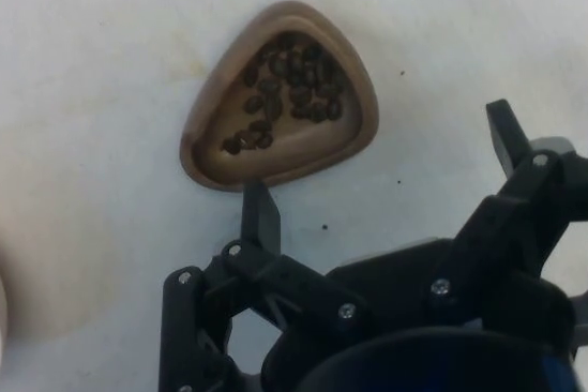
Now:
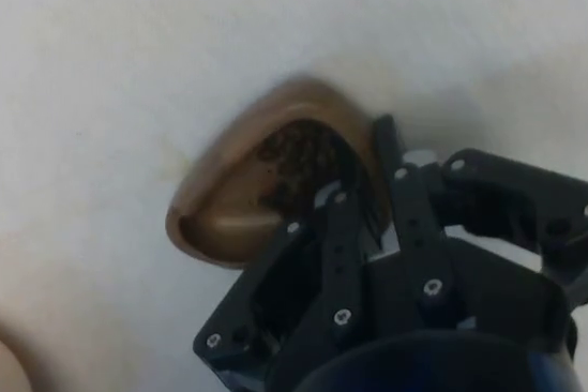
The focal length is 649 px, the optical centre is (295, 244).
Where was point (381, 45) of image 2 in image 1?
out of view
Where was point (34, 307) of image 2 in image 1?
[18, 213]
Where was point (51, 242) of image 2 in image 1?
[51, 140]
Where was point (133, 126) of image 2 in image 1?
[155, 23]
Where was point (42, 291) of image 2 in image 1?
[30, 195]
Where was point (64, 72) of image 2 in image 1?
out of view
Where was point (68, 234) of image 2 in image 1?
[70, 131]
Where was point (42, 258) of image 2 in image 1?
[38, 157]
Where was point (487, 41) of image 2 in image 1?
out of view
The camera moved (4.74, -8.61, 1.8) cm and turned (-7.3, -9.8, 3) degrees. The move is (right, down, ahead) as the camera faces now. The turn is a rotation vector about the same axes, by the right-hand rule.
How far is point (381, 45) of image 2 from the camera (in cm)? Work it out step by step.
In image 1: out of view, so can't triangulate
Depth ≈ 24.1 cm
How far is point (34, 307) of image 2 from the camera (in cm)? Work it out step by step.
In image 1: (18, 213)
Lens distortion: small
Corrected for the turn = (18, 213) rotated by (7.3, 9.8, -3) degrees = (136, 144)
Shift in y = 144 - 307 = -163 px
Pixels from centre = 144 - 244 = -100 px
Depth = (focal length · move down - pixels from centre · move ahead) / shift = (649 · (-8.61) - (-100) · 1.8) / (-163) = (-5587.89 - (-180)) / (-163) = -5407.89 / (-163) = 33.2 cm
